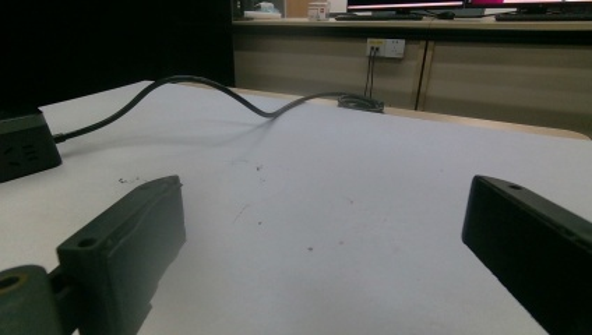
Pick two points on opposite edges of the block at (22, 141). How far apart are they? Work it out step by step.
Actual size ~ 5.4 cm
Edges: (16, 118), (31, 173)
Size in pixels = sqrt((31 - 16)**2 + (173 - 118)**2) = 57 px
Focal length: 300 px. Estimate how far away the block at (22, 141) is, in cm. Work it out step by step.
Distance = focal length * actual size / size in pixels = 300 * 5.4 / 57 = 28.4 cm
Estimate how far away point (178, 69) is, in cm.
144.6
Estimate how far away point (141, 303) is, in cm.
7.1
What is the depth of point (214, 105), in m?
0.500
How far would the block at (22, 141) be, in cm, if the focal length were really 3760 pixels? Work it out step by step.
Distance = focal length * actual size / size in pixels = 3760 * 5.4 / 57 = 356.2 cm
